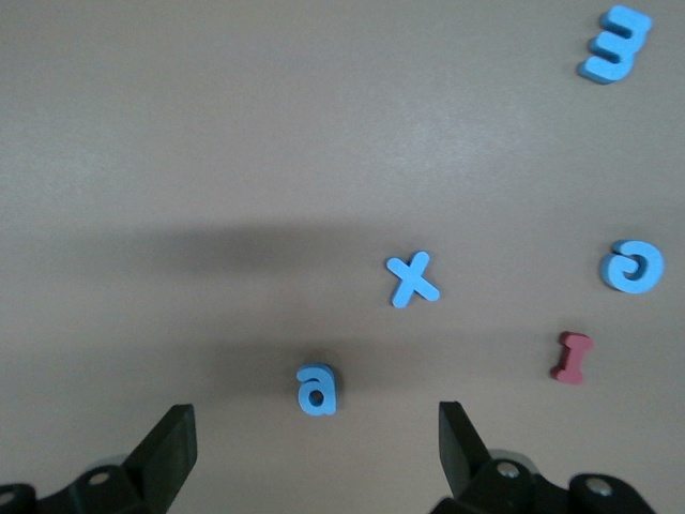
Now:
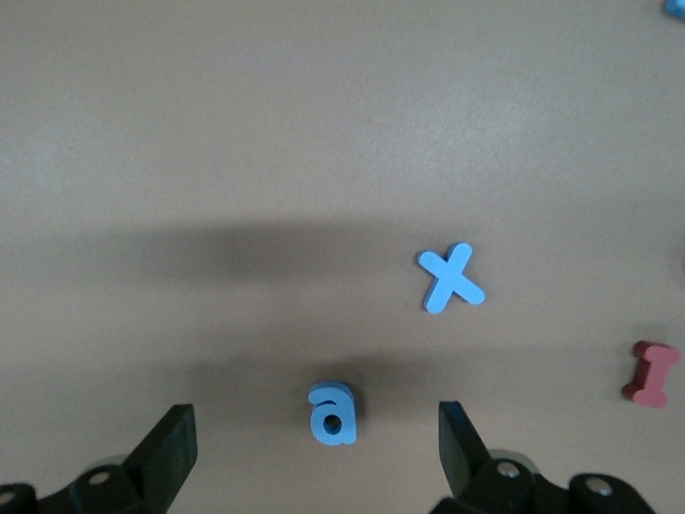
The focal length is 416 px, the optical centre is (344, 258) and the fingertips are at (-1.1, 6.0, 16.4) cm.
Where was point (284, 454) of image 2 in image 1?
[276, 423]
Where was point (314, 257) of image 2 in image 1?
[301, 261]
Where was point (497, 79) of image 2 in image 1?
[450, 121]
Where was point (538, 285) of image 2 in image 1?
[483, 286]
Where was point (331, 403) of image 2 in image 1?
[315, 381]
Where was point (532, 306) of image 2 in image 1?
[478, 303]
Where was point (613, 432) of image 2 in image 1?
[543, 405]
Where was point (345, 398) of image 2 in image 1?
[326, 377]
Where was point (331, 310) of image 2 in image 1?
[315, 304]
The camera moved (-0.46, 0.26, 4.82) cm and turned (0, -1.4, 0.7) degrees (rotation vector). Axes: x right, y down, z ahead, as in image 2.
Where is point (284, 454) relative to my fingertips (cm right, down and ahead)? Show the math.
Same point in image 1: (276, 423)
Lens distortion: small
Corrected for the turn = (276, 423) rotated by (0, 1.4, -0.7) degrees = (288, 423)
Shift in y = 423 - 454 = -31 px
Pixels from centre = 423 - 258 = 165 px
Depth = (focal length × move down - pixels from centre × move ahead) / shift = (416 × 0.26 - 165 × 4.82) / (-31) = (108.16 - 795.3) / (-31) = -687.14 / (-31) = 22.2 cm
Right of the camera = (x - centre x) × depth / focal length = (284 - 344) × 22.2 / 416 = -3.2 cm
Down from the camera = (y - centre y) × depth / focal length = (454 - 258) × 22.2 / 416 = 10.5 cm
Offset = (right, down, depth) - fingertips = (-3.2, 10.5, 22.2) - (-1.1, 6.0, 16.4) = (-2.1, 4.5, 5.8) cm
Between the fingers? no
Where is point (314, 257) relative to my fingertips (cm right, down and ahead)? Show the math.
Same point in image 1: (301, 261)
Lens distortion: small
Corrected for the turn = (301, 261) rotated by (0, 1.4, -0.7) degrees = (311, 261)
Shift in y = 261 - 257 = 4 px, too small to triangulate
Estimated depth ≈ 20.8 cm
Right of the camera = (x - centre x) × depth / focal length = (314 - 344) × 20.8 / 416 = -1.5 cm
Down from the camera = (y - centre y) × depth / focal length = (257 - 258) × 20.8 / 416 = -0.1 cm
Offset = (right, down, depth) - fingertips = (-1.5, -0.1, 20.8) - (-1.1, 6.0, 16.4) = (-0.4, -6.1, 4.4) cm
Between the fingers? no
